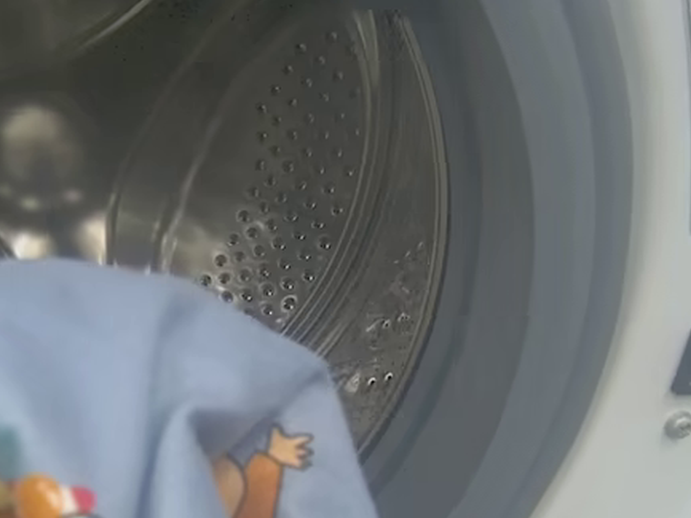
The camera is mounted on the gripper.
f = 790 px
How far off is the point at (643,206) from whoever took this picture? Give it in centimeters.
23.1 cm
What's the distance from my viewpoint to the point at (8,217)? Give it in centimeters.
48.5 cm
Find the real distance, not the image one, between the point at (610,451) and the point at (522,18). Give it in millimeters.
132 mm
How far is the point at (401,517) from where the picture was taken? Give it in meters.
0.269 m
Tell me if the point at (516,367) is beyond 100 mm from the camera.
yes
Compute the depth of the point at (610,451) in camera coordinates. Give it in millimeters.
257 mm
